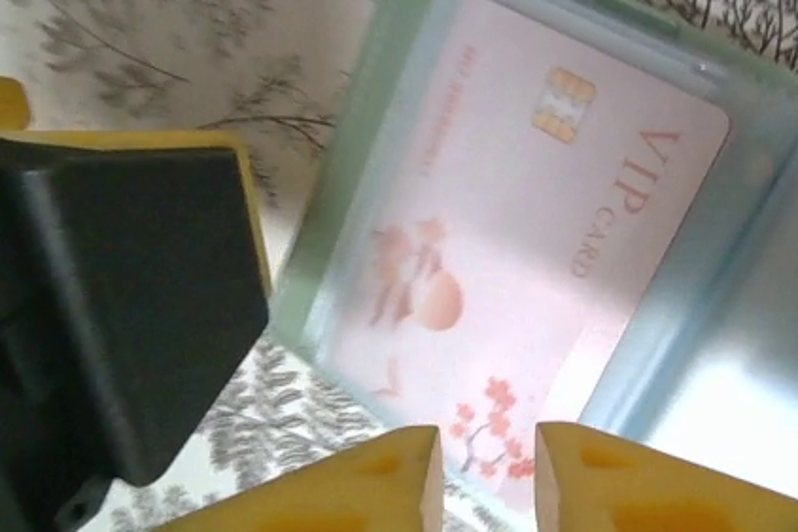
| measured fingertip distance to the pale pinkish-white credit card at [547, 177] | 53 millimeters |
